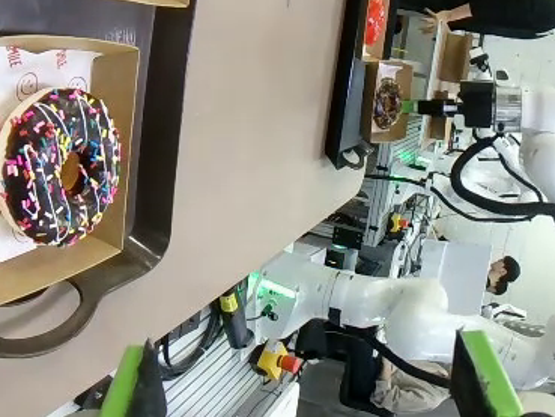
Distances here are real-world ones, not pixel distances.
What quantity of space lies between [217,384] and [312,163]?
503 mm

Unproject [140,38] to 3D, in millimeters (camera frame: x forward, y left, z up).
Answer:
(396, 107, 129)

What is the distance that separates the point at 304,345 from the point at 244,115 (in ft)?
7.134

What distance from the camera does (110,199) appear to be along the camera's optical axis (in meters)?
0.344

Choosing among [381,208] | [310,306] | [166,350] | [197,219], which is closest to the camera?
[197,219]

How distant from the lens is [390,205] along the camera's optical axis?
8.964ft

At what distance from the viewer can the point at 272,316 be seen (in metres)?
1.161

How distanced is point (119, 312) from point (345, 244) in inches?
98.35

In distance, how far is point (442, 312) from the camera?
103.8 cm

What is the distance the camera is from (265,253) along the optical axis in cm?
77.1

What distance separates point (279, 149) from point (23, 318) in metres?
0.456

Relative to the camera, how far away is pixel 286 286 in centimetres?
113.4

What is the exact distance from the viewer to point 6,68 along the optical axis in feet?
0.911

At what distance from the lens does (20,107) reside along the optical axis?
0.925 feet

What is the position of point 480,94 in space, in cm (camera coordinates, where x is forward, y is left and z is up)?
(91.9, -36.5, 20.4)

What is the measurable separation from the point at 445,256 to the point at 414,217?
11.35 inches

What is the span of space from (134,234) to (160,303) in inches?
4.05

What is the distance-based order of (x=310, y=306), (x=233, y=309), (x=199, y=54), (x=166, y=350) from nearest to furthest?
(x=199, y=54) < (x=166, y=350) < (x=233, y=309) < (x=310, y=306)

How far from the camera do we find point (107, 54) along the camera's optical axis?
0.346 m

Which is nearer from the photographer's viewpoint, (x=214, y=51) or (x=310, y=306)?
(x=214, y=51)

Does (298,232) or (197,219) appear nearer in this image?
(197,219)

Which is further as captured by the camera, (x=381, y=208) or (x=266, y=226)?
(x=381, y=208)

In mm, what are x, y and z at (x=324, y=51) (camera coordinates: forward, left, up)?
(809, -70, 240)
